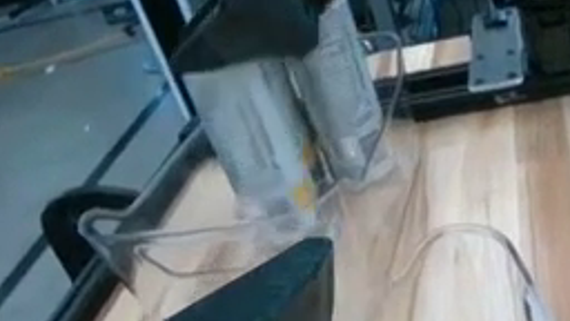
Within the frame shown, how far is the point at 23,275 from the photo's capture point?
8.340ft

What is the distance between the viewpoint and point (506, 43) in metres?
0.73

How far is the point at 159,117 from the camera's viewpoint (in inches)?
136.79

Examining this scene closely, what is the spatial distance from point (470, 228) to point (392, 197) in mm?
81

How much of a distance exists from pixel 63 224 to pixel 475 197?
0.37 meters

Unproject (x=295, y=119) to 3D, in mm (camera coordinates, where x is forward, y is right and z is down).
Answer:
(534, 10, -30)

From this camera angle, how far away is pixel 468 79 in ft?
2.30

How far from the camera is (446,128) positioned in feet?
2.20

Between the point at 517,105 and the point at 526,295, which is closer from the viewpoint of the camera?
the point at 526,295

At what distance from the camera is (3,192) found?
3230 millimetres

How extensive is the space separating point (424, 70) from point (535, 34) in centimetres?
14.6

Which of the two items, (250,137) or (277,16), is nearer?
(277,16)

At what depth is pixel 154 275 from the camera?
0.50m

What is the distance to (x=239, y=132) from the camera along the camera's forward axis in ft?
1.72

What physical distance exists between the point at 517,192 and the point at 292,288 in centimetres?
49.0

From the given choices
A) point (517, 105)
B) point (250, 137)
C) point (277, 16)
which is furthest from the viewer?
point (517, 105)

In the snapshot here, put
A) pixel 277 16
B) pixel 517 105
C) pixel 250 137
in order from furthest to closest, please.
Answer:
pixel 517 105 → pixel 250 137 → pixel 277 16

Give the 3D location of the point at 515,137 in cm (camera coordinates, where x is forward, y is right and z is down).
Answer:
(61.4, 20.4, -2.1)

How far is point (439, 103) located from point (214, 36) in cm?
30.2

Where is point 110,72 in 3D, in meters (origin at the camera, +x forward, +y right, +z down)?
(4.253, -0.930, -0.488)

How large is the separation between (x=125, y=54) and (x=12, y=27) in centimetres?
158.7

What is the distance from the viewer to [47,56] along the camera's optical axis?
482.7 cm
